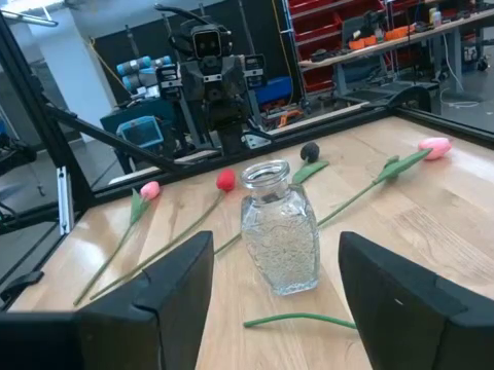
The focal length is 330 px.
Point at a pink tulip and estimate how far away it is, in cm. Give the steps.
Location: (438, 144)
Edges: (419, 149), (451, 149)
Span in the image = 451 − 419 = 32 px
Actual span ≈ 4.5 cm
Depth = focal length × actual span ÷ span in the image = 330 × 4.5 ÷ 32 = 46.4 cm
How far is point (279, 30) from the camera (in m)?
4.25
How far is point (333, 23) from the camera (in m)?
4.00
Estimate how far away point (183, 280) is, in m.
0.07
